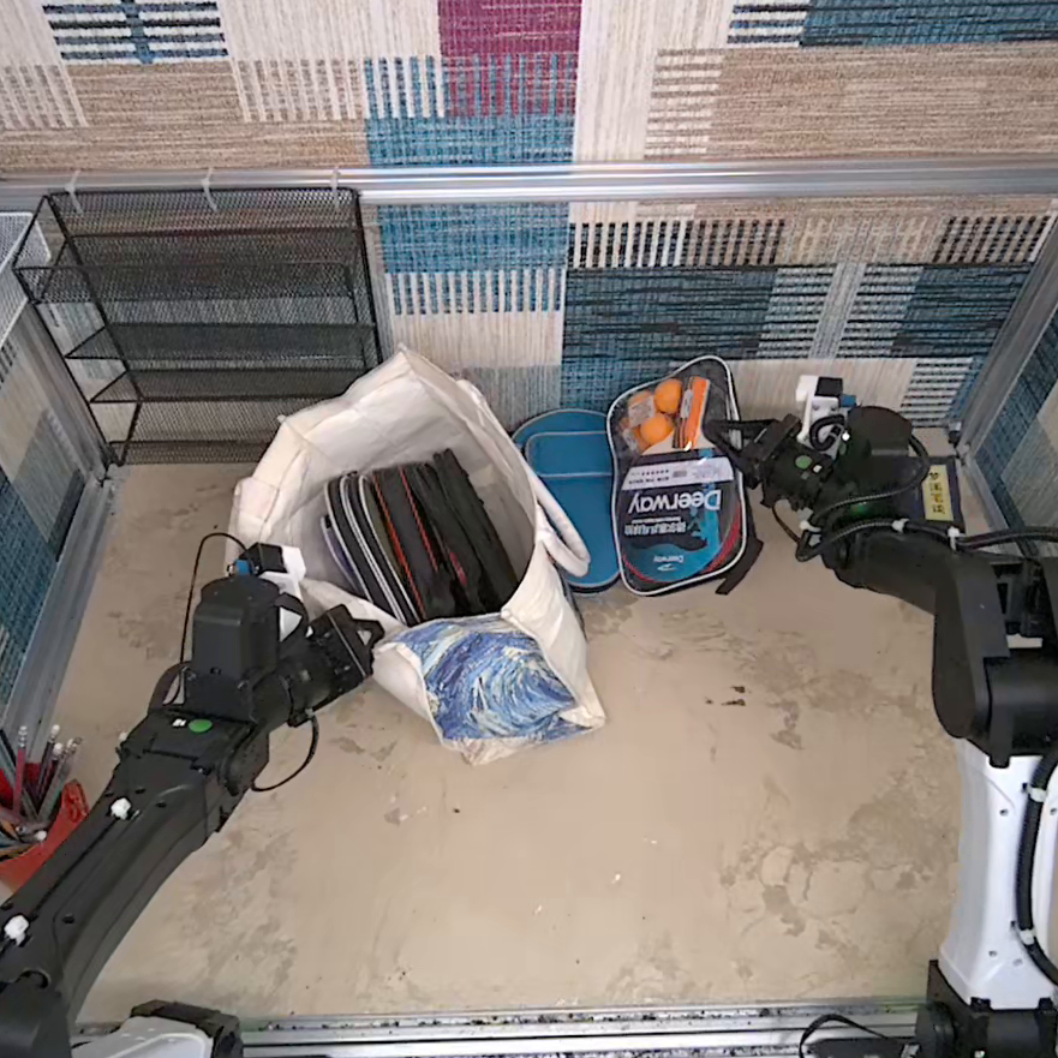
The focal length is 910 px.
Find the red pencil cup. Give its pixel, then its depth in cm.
(5, 808), 81.9 cm
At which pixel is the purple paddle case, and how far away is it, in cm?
(352, 533), 89.1 cm
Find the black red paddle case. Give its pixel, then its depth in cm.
(426, 539), 91.7 cm
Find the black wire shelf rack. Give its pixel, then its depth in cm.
(179, 316), 111.0 cm
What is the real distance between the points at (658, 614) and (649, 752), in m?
0.17
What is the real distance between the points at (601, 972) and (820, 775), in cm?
30.4
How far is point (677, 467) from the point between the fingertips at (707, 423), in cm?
6.0
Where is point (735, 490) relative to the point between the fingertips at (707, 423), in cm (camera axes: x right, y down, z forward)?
1.8, 7.8, -5.0
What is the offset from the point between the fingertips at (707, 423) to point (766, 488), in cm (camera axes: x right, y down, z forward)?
5.1, 7.5, -5.2
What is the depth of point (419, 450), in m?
1.02
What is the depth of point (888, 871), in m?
0.87
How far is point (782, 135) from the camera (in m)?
0.94
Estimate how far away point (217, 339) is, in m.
1.14
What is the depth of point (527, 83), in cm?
89.4
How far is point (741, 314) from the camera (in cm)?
112.6
